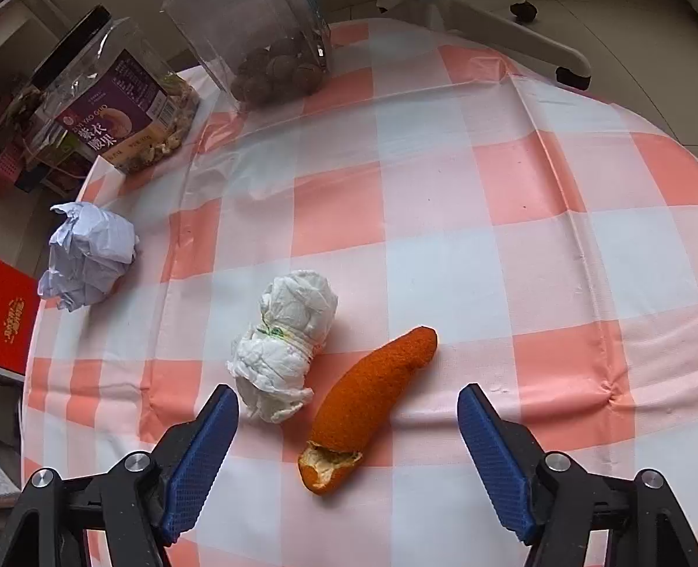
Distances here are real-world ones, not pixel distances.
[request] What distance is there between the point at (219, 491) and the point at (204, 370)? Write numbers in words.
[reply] Sixty-nine millimetres
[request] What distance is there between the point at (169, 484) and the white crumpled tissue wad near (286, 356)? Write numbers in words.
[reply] Eighty-four millimetres
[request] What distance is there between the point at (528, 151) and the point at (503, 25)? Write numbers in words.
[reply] Four hundred seventy-seven millimetres
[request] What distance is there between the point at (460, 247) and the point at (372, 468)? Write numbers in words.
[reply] One hundred eleven millimetres
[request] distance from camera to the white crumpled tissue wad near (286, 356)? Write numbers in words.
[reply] One hundred forty-six millimetres
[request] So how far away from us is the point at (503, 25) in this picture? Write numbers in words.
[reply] Four hundred forty-four millimetres
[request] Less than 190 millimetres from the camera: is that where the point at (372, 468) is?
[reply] Yes
